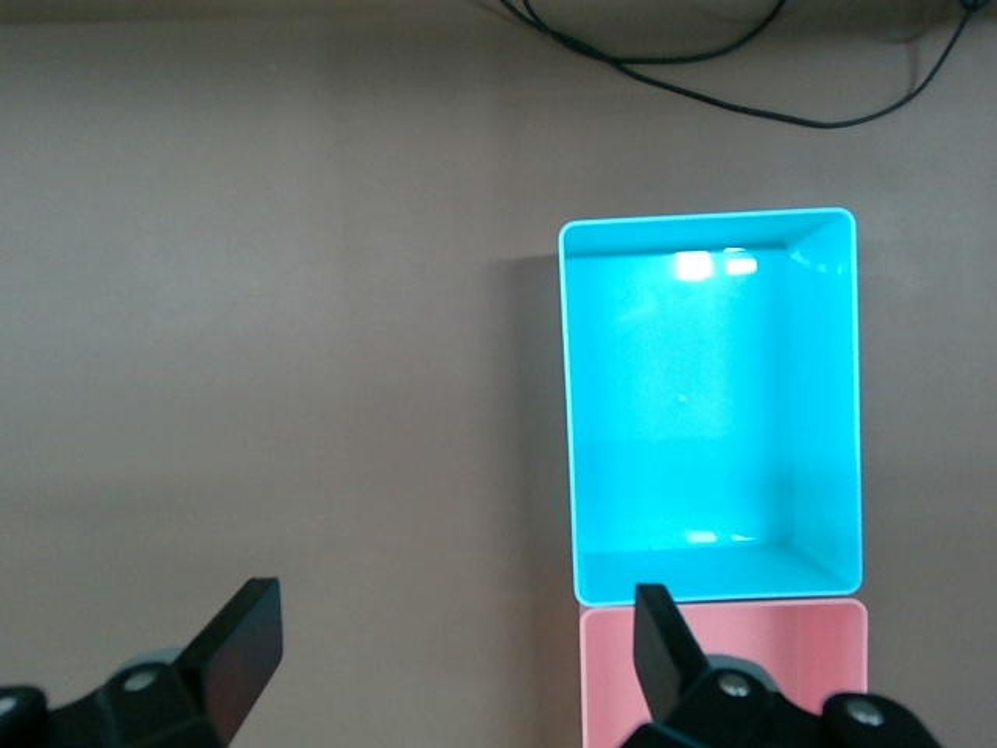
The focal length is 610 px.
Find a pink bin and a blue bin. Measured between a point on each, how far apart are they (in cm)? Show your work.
Pink bin: at (795, 644), depth ≈ 59.9 cm
Blue bin: at (708, 404), depth ≈ 59.2 cm
Offset across the image ≈ 25.8 cm
Depth offset = 59.9 - 59.2 = 0.7 cm
Total distance = √(offset across the image² + depth offset²) = √(25.8² + 0.7²) = 25.8 cm
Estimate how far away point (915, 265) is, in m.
0.582
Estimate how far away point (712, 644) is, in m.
0.601
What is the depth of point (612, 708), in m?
0.608
